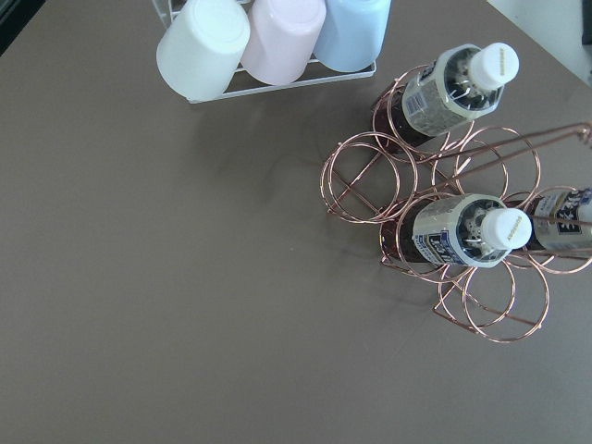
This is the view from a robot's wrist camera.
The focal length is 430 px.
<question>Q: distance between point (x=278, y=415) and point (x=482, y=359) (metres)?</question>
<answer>0.261 metres</answer>
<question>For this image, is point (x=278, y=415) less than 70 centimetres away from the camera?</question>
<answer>yep</answer>
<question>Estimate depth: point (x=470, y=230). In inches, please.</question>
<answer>13.8 inches</answer>
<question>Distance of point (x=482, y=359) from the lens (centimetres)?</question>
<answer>53.5 centimetres</answer>
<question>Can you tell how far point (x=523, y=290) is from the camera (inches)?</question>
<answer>21.2 inches</answer>
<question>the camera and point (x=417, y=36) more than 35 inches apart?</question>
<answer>nope</answer>
